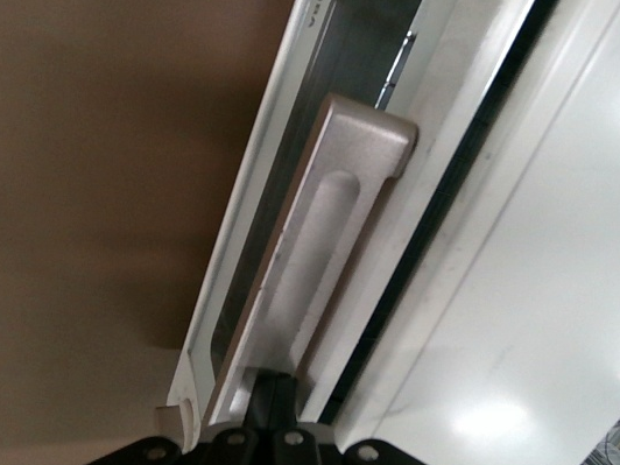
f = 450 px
Does the camera see point (126,160) at a greater distance than point (413,277)? Yes.
Does the camera see point (593,377) at a greater distance than point (201,252)? No.
Does the camera see point (576,139) at a greater distance than point (208,70)? No.
How far back from the lens is point (290,293) (centimetres)? Roughly is fine. Reply in plain English. Approximately 13 centimetres.
